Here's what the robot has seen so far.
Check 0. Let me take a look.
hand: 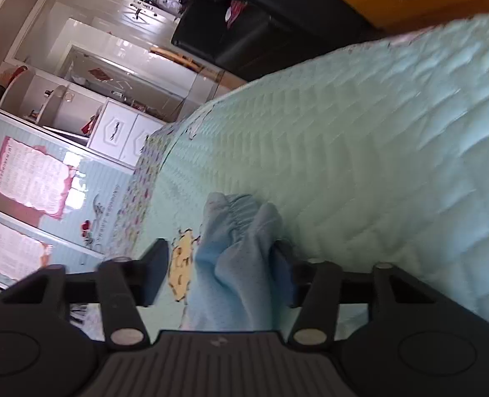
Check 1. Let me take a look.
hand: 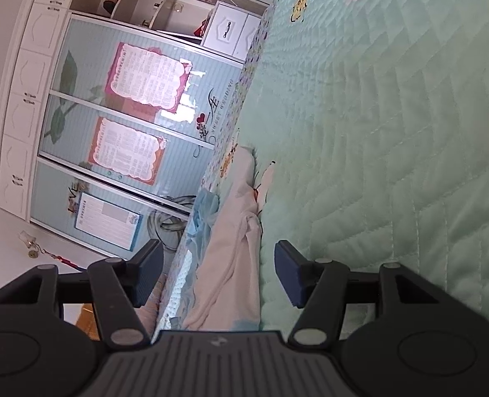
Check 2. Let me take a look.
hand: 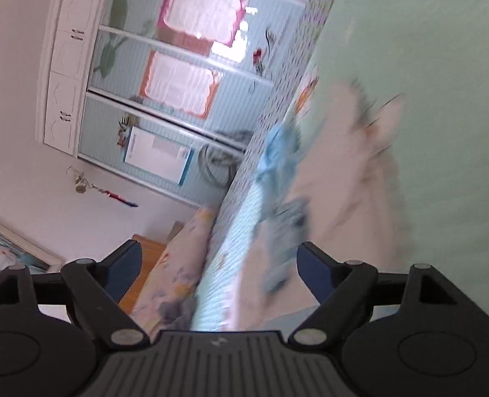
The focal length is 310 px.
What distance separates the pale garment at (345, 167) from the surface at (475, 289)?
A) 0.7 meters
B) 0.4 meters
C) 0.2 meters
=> C) 0.2 meters
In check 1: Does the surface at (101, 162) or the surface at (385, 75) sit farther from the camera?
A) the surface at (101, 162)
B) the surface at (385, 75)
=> A) the surface at (101, 162)
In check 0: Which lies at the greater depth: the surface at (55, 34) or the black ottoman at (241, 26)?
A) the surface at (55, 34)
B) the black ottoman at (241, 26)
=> A) the surface at (55, 34)
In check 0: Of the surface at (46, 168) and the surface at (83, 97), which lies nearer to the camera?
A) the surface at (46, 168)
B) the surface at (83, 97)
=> A) the surface at (46, 168)
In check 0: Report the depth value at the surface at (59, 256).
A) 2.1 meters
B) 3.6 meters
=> A) 2.1 meters
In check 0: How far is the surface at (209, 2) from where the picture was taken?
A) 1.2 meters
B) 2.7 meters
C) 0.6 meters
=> A) 1.2 meters
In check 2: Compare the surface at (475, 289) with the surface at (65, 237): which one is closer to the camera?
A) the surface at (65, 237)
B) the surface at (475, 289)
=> B) the surface at (475, 289)
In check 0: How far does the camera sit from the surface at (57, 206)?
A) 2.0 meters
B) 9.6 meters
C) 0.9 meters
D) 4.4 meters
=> A) 2.0 meters
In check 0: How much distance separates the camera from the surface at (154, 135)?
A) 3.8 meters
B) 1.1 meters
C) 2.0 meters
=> B) 1.1 meters
